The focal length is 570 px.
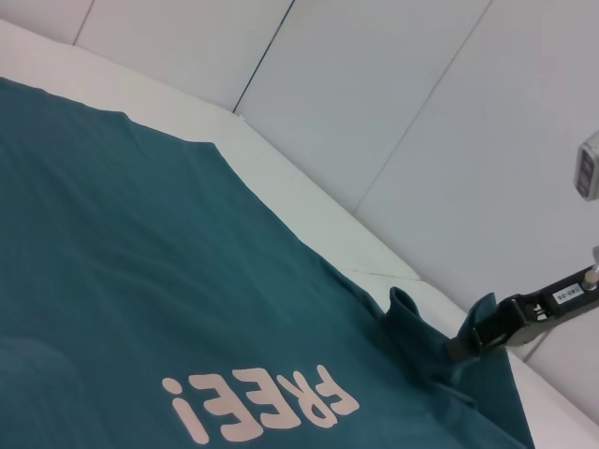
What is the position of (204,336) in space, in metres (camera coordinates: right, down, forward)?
(-0.063, 0.077, 0.406)

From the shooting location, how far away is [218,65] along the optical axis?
1114 millimetres

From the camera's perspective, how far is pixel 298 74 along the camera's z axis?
1.109 metres

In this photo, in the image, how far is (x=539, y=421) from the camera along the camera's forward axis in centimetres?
64.4

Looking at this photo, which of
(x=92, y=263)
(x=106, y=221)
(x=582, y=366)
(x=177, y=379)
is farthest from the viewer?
(x=582, y=366)

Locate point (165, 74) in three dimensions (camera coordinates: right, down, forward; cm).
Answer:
(-23.5, -28.4, 105.4)

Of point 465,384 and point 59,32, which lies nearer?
point 465,384

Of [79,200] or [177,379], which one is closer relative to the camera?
[177,379]

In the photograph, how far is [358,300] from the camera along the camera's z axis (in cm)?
62.6

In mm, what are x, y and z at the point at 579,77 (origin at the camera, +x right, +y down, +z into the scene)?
(400, -212, 804)

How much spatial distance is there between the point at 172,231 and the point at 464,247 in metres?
0.526

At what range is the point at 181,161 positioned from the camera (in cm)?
71.3

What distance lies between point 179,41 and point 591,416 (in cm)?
88.7

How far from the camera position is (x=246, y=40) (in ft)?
3.682

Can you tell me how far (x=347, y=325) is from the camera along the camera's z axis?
56.4 cm

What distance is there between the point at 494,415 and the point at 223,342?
273mm

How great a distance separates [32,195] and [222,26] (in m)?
0.722

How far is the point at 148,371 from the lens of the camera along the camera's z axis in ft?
1.119

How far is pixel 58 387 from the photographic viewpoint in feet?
0.899

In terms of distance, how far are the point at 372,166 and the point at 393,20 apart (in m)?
0.250

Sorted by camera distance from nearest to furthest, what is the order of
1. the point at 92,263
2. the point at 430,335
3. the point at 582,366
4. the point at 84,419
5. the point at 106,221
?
the point at 84,419 < the point at 92,263 < the point at 106,221 < the point at 430,335 < the point at 582,366

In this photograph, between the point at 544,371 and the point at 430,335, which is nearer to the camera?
the point at 430,335

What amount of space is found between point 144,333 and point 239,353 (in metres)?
0.075
